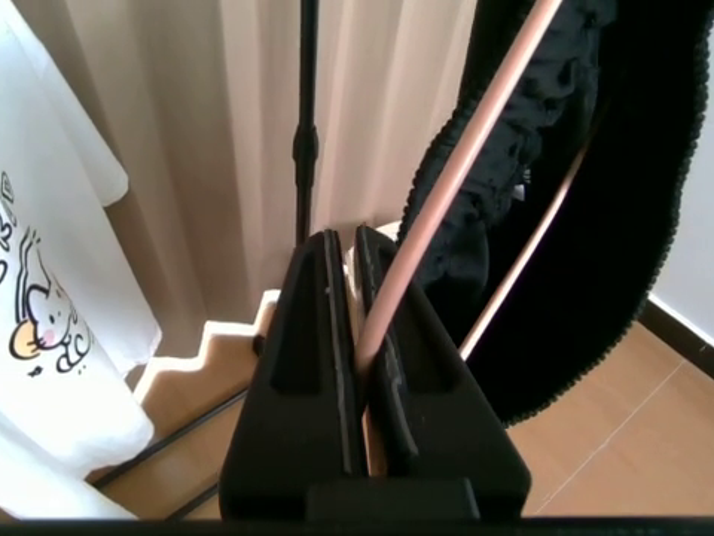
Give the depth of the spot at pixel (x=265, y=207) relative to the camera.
1178 mm
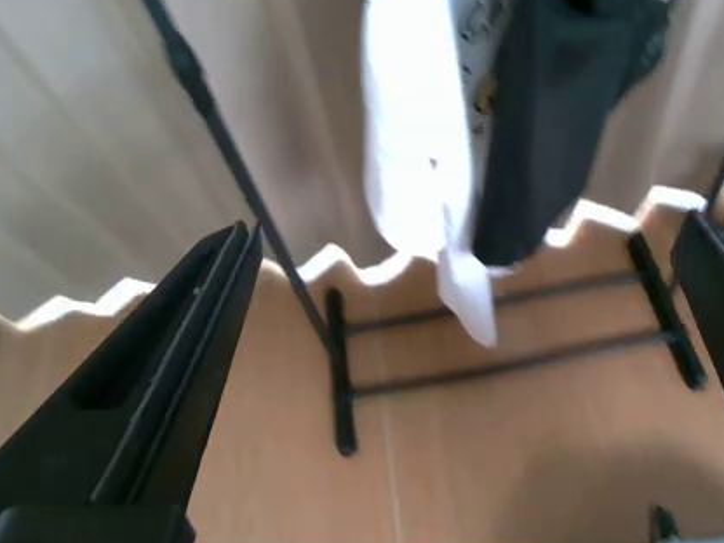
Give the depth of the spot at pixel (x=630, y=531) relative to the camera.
1023 mm
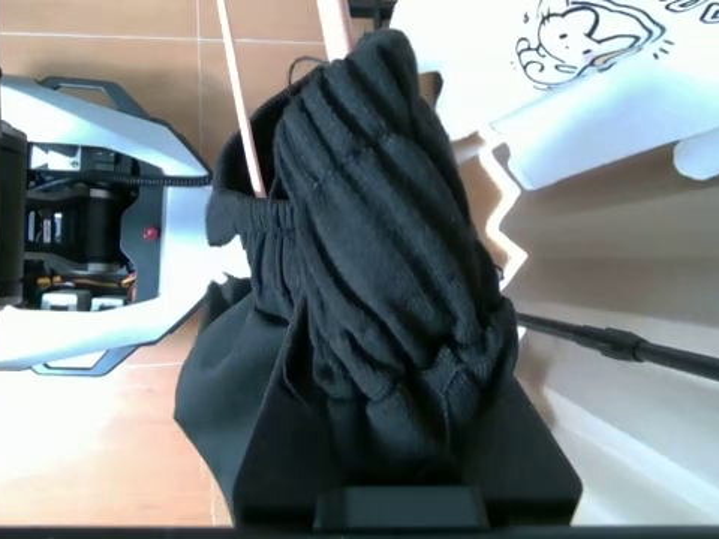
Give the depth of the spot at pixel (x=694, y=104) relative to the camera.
586 mm
